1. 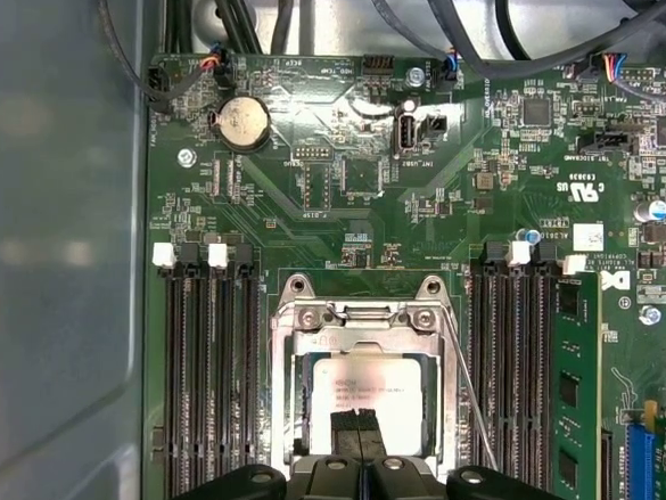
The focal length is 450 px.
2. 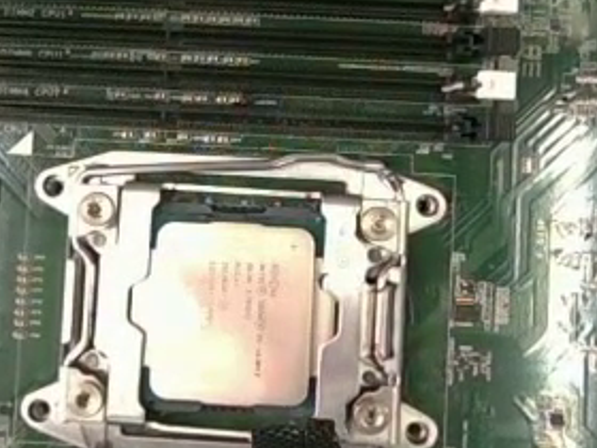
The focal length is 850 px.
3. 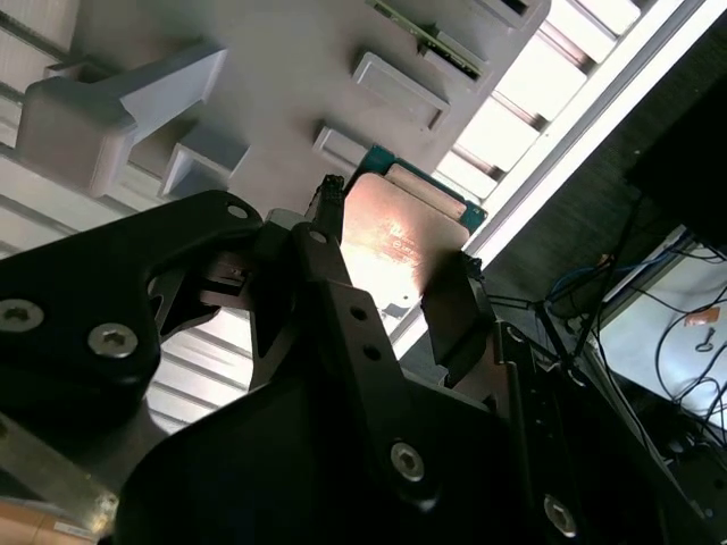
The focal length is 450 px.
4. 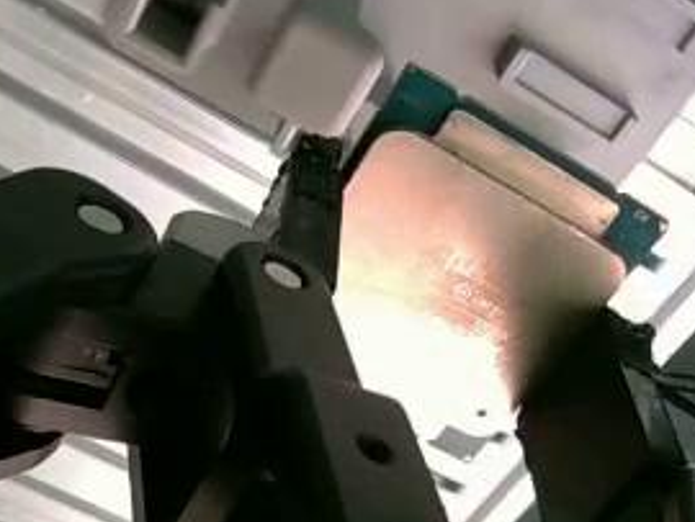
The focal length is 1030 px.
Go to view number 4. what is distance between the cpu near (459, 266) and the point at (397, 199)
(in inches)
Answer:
0.5 inches
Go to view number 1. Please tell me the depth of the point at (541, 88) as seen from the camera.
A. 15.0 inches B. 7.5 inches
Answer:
B
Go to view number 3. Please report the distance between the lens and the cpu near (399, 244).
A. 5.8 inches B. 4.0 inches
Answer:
A
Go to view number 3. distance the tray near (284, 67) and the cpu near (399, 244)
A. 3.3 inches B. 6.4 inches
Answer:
B
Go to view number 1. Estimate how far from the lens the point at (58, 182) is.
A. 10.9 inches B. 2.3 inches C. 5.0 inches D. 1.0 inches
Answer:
C
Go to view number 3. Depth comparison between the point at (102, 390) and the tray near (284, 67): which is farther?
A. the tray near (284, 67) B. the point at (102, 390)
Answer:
A
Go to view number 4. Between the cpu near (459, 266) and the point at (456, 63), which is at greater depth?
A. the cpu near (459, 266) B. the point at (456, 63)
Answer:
B
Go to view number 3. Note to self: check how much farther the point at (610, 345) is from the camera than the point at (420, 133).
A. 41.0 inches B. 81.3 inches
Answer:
A
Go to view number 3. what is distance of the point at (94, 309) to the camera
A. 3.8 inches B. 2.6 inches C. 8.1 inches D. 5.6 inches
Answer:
B
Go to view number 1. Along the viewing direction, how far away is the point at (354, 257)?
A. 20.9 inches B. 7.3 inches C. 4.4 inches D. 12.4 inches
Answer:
B
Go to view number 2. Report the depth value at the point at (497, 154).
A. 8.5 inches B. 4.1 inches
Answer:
A
